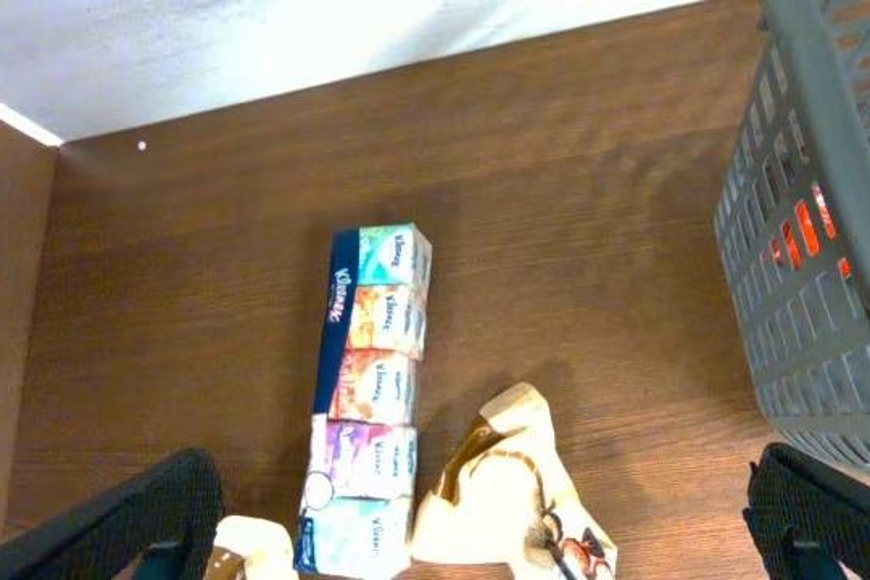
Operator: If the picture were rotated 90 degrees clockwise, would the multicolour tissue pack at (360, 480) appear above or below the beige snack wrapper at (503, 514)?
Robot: above
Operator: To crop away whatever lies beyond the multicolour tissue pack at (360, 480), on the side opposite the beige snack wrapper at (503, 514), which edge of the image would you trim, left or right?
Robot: left
